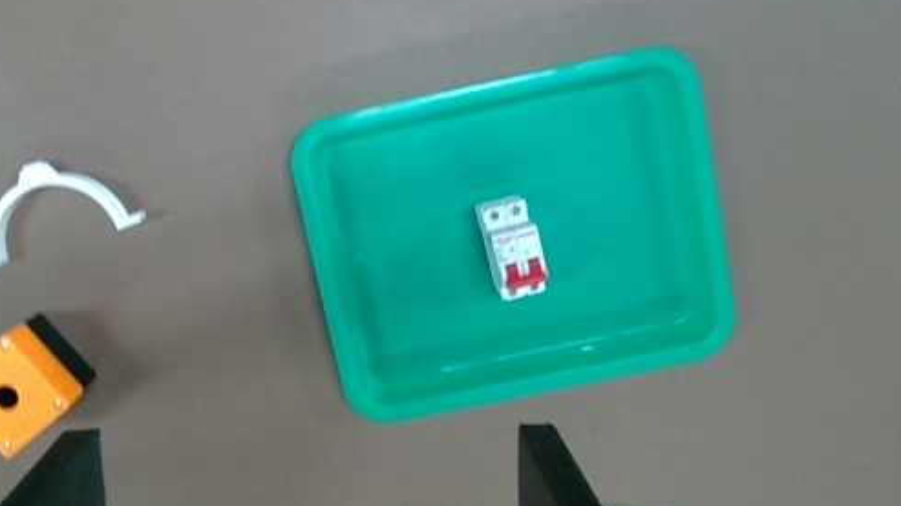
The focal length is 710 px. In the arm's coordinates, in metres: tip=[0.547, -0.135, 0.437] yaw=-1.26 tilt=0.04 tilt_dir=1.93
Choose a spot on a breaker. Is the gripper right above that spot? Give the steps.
Breaker: at (516, 247)
Going straight down, the gripper lands at: (359, 191)
Error right in the picture ≈ 0.121 m
Error up in the picture ≈ -0.036 m
Picture right, in the arm's axes = (cos(yaw), sin(yaw)) = (cos(-1.26), sin(-1.26)) = (0.306, -0.952)
Picture up, in the arm's axes = (-sin(yaw), cos(yaw)) = (0.952, 0.306)
Move = error right × picture right + error up × picture up = 0.121 × (0.306, -0.952) + (-0.036) × (0.952, 0.306) = (0.003, -0.126) m
Target = tip + move = (0.547, -0.135) + (0.003, -0.126) = (0.550, -0.261) m
Length of the move = √(0.003² + (-0.126)²) = 0.126 m
Lined up (within 0.02 m)? 0.126 ≥ 0.02, so no
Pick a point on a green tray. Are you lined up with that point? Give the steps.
Green tray: at (353, 291)
Going straight down, the gripper lands at: (359, 191)
Error right in the picture ≈ -0.006 m
Error up in the picture ≈ -0.086 m
Picture right, in the arm's axes = (cos(yaw), sin(yaw)) = (cos(-1.26), sin(-1.26)) = (0.306, -0.952)
Picture up, in the arm's axes = (-sin(yaw), cos(yaw)) = (0.952, 0.306)
Move = error right × picture right + error up × picture up = -0.006 × (0.306, -0.952) + (-0.086) × (0.952, 0.306) = (-0.084, -0.021) m
Target = tip + move = (0.547, -0.135) + (-0.084, -0.021) = (0.463, -0.156) m
Length of the move = √((-0.084)² + (-0.021)²) = 0.087 m
Lined up (within 0.02 m)? 0.087 ≥ 0.02, so no
